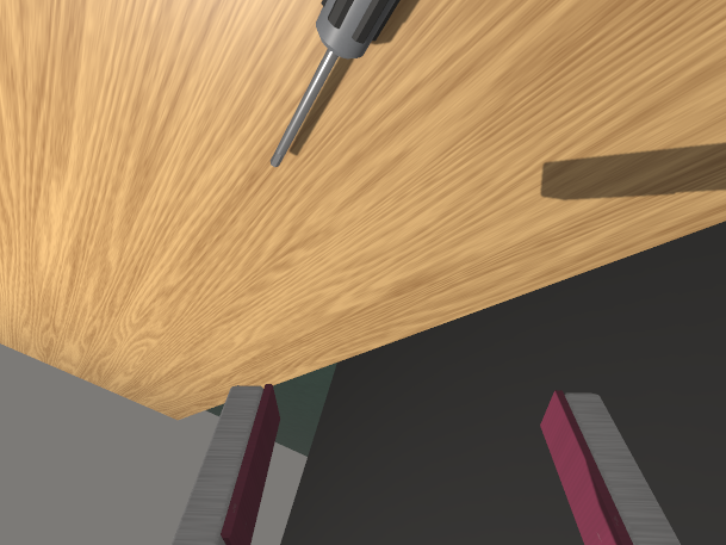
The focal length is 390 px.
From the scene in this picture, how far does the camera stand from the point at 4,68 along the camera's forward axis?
0.211 metres

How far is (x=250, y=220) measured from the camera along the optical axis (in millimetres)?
260

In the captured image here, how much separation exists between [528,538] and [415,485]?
21.8 centimetres

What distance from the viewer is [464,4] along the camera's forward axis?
0.448 feet

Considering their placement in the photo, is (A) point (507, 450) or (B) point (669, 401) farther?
(A) point (507, 450)

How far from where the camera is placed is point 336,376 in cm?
110.1

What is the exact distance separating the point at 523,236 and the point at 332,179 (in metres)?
0.112

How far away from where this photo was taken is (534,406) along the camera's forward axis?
22.66 inches

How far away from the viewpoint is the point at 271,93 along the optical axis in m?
0.183

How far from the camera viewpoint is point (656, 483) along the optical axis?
0.418 meters

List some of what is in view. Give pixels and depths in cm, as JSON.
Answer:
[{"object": "screwdriver", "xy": [358, 7], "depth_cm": 12.6}]

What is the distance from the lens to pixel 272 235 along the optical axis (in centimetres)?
26.8

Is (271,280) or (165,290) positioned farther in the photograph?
(165,290)

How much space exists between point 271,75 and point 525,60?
11.0 centimetres

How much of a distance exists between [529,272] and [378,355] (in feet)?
2.574

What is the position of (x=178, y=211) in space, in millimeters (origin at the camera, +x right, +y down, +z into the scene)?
(-132, -44, 273)

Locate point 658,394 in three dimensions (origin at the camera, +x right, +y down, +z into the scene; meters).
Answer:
(0.347, 0.142, 0.459)

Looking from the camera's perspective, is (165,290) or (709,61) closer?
(709,61)
